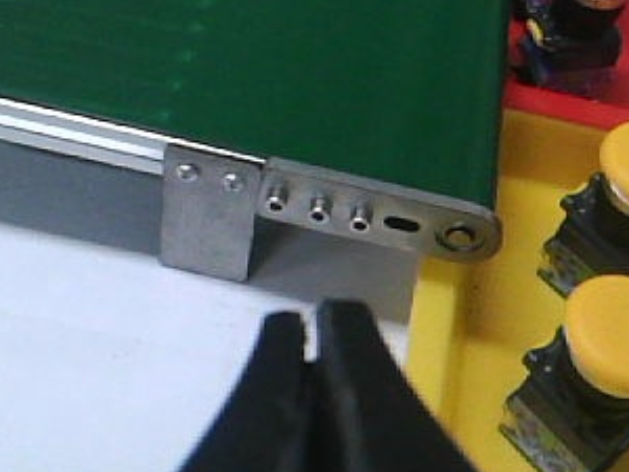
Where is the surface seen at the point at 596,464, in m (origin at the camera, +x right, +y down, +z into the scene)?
(0.088, 0.070, 0.335)

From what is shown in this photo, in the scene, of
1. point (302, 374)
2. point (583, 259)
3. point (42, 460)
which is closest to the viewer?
point (302, 374)

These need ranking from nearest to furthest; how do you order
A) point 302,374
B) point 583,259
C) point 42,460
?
point 302,374 < point 42,460 < point 583,259

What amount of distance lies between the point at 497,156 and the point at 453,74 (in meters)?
0.038

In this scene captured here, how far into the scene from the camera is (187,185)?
349 mm

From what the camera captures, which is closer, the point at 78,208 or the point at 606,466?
the point at 606,466

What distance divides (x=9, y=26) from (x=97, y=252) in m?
0.090

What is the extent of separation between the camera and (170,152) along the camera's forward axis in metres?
0.339

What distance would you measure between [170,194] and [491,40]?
13.3 cm

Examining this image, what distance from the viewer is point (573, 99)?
0.423m

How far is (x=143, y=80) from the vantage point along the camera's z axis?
348 millimetres

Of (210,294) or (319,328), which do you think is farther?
(210,294)

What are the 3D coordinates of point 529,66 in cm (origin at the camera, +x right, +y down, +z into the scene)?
(9.4, -7.4, 44.8)

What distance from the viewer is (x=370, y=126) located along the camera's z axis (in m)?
0.350

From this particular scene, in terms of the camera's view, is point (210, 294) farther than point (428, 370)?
Yes

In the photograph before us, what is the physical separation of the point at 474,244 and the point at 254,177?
76 millimetres

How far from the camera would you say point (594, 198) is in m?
0.372

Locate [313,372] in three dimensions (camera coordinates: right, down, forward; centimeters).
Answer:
(0.0, 1.2, 9.8)

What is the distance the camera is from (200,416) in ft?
1.174

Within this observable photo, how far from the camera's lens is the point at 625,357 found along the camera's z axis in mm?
300

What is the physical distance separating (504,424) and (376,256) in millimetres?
80

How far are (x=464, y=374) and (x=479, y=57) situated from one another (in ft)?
0.376

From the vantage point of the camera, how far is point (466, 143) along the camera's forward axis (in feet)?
1.151
